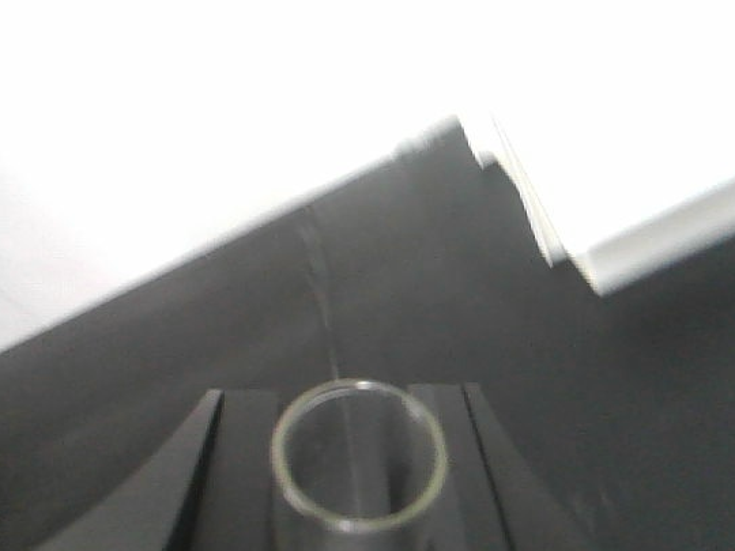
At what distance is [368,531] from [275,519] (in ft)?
0.043

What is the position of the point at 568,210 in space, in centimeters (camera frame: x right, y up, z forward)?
(10.0, 3.2, 34.2)

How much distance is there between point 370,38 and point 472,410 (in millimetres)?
494

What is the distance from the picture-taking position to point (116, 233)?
0.611 meters

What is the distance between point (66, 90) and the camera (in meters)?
0.536

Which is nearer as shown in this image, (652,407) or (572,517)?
(572,517)

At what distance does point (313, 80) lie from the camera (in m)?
0.563

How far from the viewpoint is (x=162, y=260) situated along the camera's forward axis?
2.078 feet

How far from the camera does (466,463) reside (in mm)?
93

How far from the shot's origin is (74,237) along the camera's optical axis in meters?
0.606

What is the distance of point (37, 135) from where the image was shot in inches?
21.73

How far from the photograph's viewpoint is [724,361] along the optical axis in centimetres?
32.9

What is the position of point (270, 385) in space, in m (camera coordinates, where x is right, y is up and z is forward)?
(-0.067, -0.076, 0.461)

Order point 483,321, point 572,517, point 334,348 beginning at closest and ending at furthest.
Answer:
point 572,517, point 483,321, point 334,348

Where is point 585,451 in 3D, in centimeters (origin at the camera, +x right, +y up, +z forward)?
(10.2, -8.2, 32.4)

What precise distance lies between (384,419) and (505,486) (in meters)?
0.018

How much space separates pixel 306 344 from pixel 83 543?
40.5cm

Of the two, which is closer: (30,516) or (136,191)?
(30,516)

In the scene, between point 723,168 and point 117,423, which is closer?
point 723,168

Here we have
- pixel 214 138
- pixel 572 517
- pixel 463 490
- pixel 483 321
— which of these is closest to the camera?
pixel 463 490

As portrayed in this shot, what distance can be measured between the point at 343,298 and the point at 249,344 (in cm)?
8.0

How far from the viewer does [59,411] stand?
0.551 metres

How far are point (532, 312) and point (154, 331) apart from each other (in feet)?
1.103
